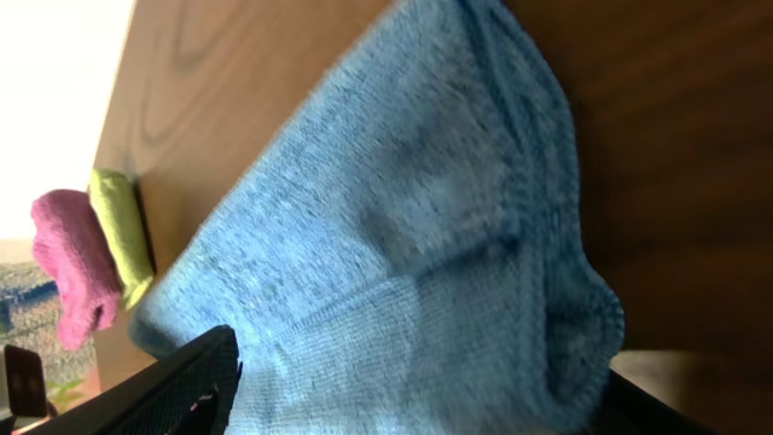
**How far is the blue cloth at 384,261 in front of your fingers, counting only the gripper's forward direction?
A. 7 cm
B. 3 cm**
B

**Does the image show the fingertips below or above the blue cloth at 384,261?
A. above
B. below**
B

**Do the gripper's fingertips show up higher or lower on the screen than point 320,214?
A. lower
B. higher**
A

